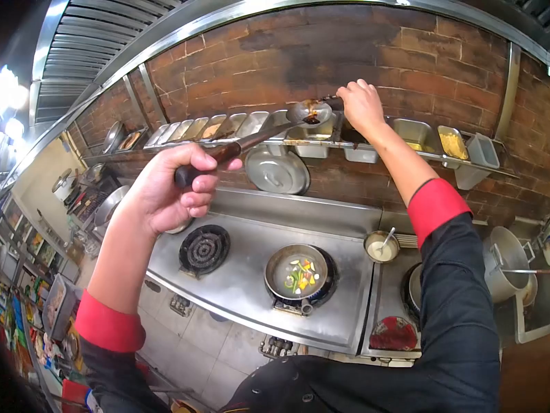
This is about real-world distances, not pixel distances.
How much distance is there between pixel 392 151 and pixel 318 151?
1.124 feet

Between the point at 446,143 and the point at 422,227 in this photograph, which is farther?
the point at 446,143

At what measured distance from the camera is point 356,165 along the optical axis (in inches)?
33.49

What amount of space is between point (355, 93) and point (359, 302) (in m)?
0.80

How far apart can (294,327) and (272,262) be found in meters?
0.32

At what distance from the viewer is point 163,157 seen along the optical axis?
0.622 feet

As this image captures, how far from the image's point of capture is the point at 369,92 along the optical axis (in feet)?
1.21

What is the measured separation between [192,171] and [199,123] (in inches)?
30.96

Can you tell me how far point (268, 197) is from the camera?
1.14m

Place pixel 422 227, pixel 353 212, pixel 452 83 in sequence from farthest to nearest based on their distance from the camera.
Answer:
pixel 353 212
pixel 452 83
pixel 422 227

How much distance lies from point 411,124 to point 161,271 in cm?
141.3

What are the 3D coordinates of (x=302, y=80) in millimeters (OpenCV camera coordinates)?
(89, -450, 656)

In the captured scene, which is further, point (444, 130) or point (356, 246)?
point (356, 246)

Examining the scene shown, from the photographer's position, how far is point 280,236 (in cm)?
116.2

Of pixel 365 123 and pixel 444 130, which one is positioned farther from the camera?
pixel 444 130

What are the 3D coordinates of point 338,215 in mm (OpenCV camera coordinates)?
(308, 44, 1000)

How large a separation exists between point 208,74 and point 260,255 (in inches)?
35.63

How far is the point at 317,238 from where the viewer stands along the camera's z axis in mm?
1099

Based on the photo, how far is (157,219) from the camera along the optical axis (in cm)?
20.7

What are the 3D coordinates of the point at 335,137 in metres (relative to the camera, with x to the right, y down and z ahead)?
(0.176, -0.206, 0.585)

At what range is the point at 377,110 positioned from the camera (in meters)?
0.36

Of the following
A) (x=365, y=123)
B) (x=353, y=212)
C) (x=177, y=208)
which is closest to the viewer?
(x=177, y=208)

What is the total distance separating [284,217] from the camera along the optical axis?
3.842 feet
